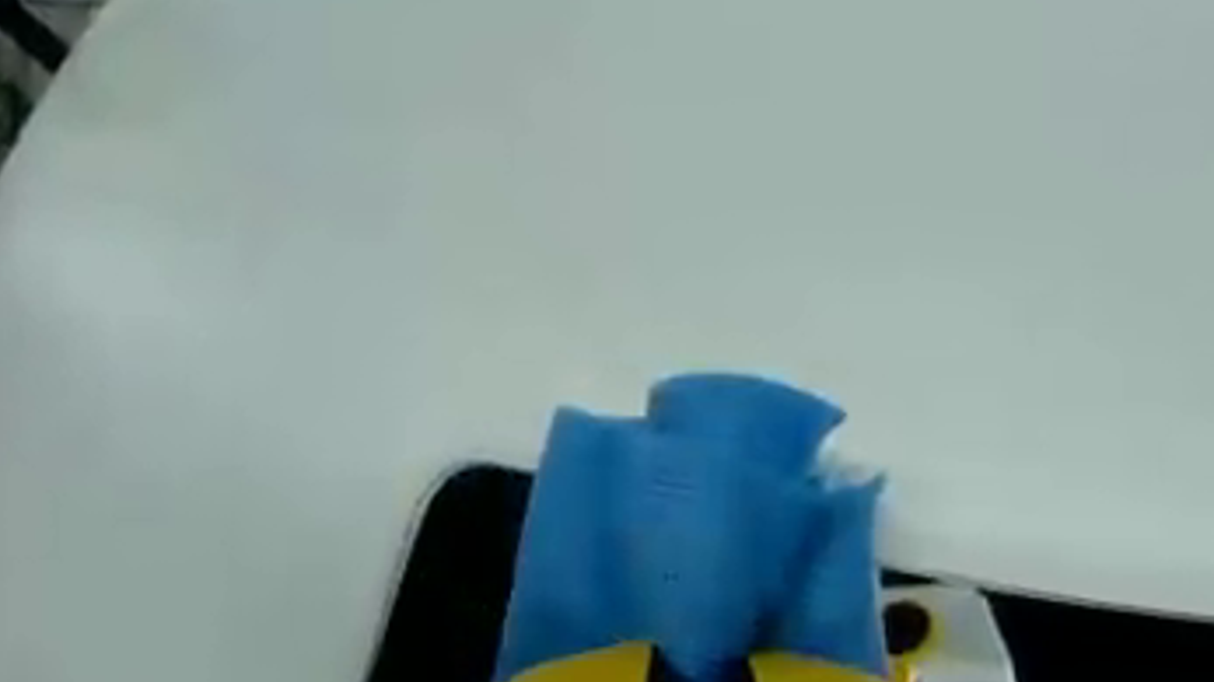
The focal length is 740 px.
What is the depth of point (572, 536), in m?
0.118
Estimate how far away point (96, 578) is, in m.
0.195
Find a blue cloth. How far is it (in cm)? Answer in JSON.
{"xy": [687, 533], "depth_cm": 10.7}
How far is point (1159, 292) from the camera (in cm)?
13.6
